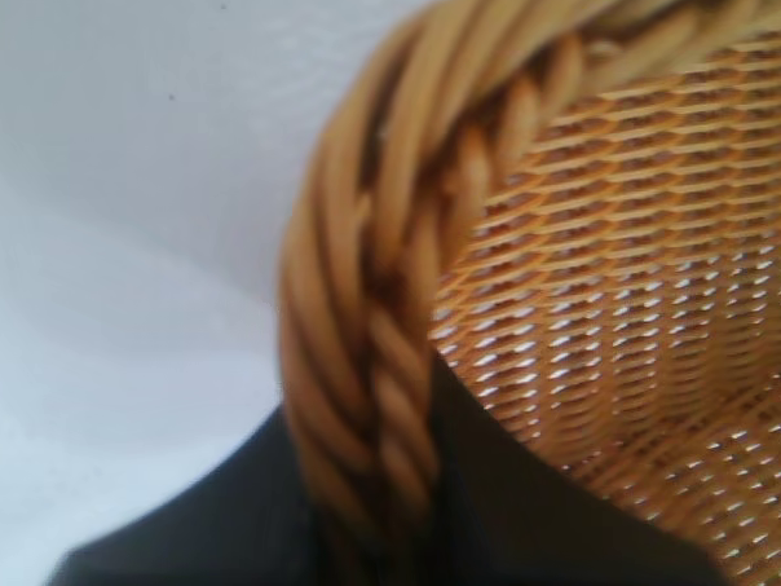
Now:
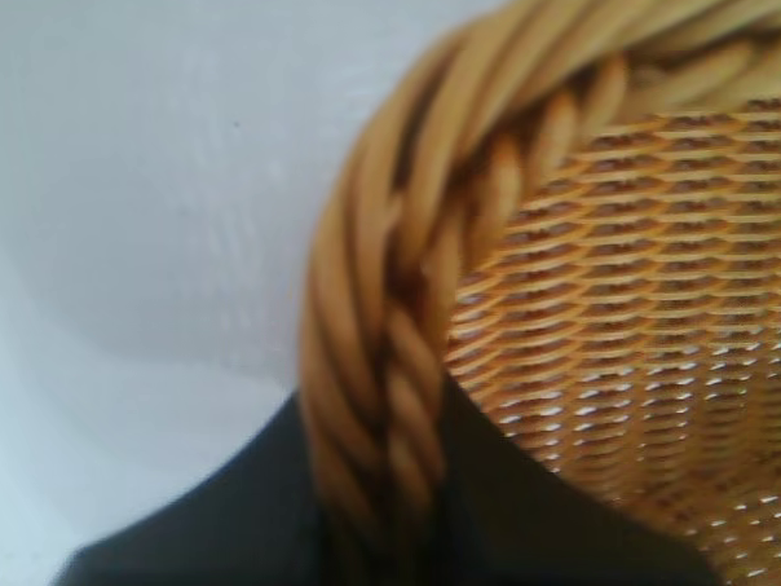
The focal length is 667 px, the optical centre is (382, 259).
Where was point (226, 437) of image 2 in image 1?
[207, 326]
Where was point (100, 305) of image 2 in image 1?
[82, 191]
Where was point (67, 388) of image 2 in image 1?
[53, 271]
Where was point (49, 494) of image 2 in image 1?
[38, 374]
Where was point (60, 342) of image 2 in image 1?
[44, 225]
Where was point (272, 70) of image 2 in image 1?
out of view
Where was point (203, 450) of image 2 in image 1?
[185, 337]
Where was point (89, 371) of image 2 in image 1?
[74, 256]
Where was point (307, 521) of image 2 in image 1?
on the gripper
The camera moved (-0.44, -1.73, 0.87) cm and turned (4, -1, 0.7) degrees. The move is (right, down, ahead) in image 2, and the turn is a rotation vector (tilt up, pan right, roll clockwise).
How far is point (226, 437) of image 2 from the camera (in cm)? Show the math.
Match in image 1: (207, 326)
Lens distortion: small
Corrected for the turn = (207, 326) rotated by (-4, 1, -0.7) degrees = (219, 375)
Shift in y = 375 - 437 = -62 px
Pixels from centre = 375 - 259 = 116 px
Depth = (focal length * move down - pixels from centre * move ahead) / shift = (667 * (-1.73) - 116 * 0.87) / (-62) = (-1153.91 - 100.92) / (-62) = -1254.83 / (-62) = 20.2 cm
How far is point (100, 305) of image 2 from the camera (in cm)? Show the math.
Match in image 1: (82, 191)
Lens distortion: small
Corrected for the turn = (82, 191) rotated by (-4, 1, -0.7) degrees = (97, 242)
Shift in y = 242 - 305 = -63 px
Pixels from centre = 242 - 259 = -17 px
Depth = (focal length * move down - pixels from centre * move ahead) / shift = (667 * (-1.73) - (-17) * 0.87) / (-63) = (-1153.91 - (-14.79)) / (-63) = -1139.12 / (-63) = 18.1 cm
